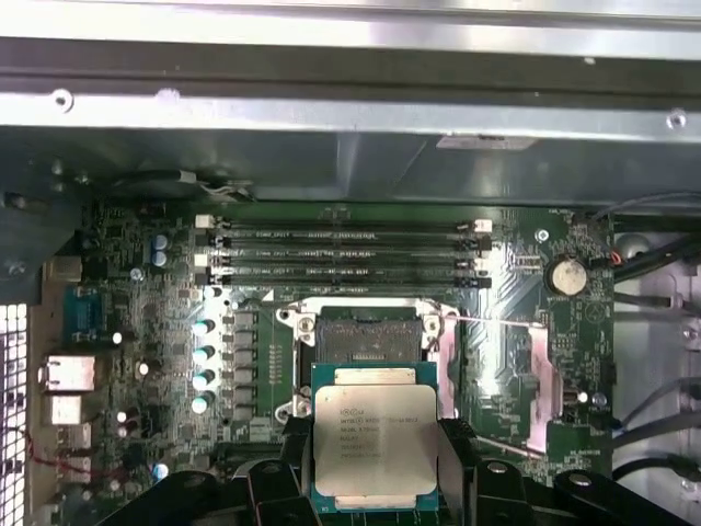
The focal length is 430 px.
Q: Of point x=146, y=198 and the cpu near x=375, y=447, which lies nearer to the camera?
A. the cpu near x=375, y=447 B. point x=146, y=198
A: A.
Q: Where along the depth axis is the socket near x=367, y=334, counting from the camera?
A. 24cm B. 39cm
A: A.
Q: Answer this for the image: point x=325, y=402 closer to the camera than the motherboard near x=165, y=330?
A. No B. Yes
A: B.
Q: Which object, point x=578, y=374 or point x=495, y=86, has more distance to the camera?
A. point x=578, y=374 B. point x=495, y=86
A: A.
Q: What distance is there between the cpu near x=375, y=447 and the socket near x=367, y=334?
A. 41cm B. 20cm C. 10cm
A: C.
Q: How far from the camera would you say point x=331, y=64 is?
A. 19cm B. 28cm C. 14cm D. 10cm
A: D.
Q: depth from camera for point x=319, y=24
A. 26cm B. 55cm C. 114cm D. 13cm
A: A.
